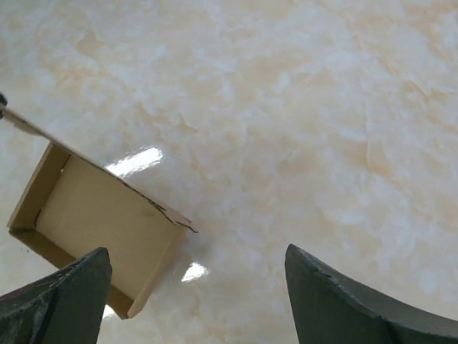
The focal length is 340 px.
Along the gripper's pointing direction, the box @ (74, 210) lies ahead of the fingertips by 115mm.
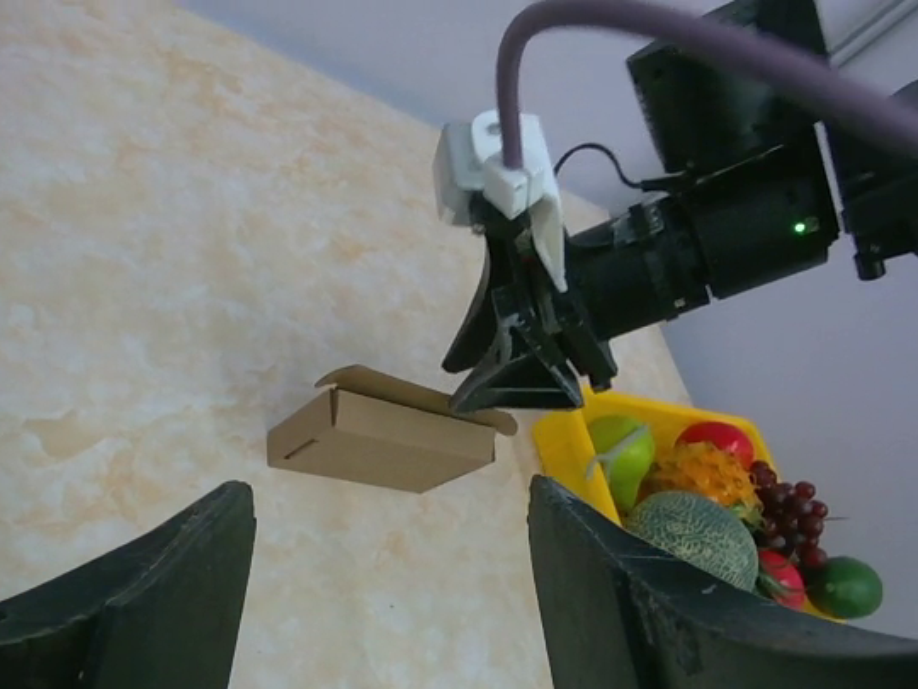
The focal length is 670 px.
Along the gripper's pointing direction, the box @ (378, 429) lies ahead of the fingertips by 168mm.
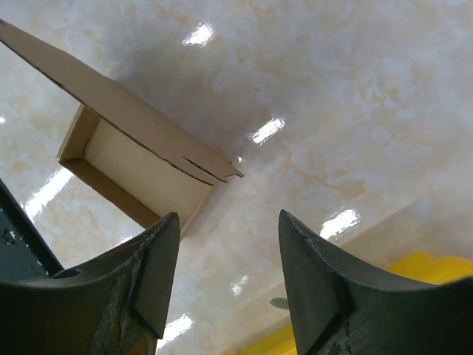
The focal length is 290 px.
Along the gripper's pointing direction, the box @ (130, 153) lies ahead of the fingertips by 108mm.
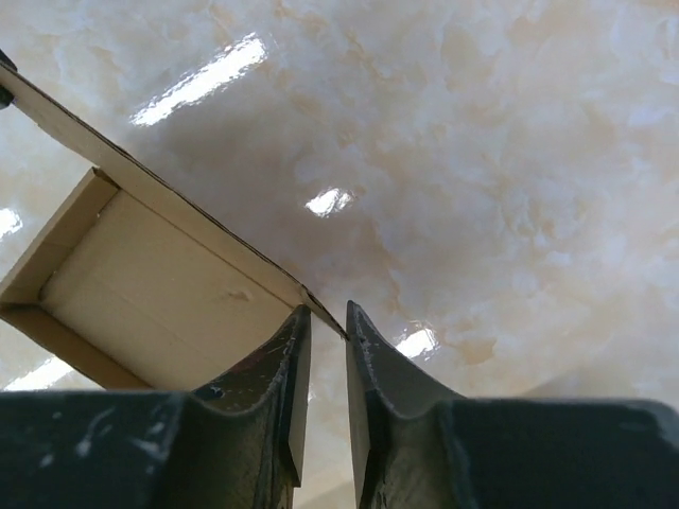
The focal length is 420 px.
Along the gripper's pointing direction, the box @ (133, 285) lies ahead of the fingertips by 61mm.
